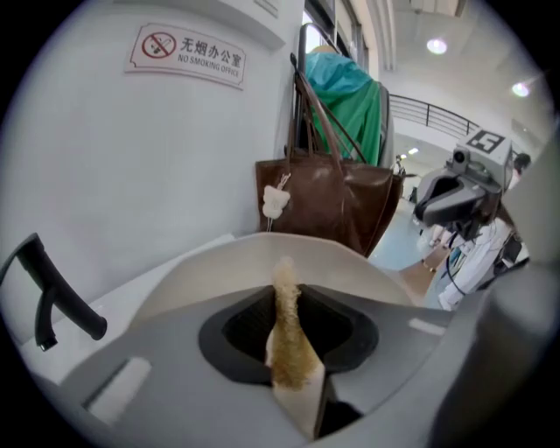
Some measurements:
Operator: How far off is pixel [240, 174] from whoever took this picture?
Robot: ~0.330 meters
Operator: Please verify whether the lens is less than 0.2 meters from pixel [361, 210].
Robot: no
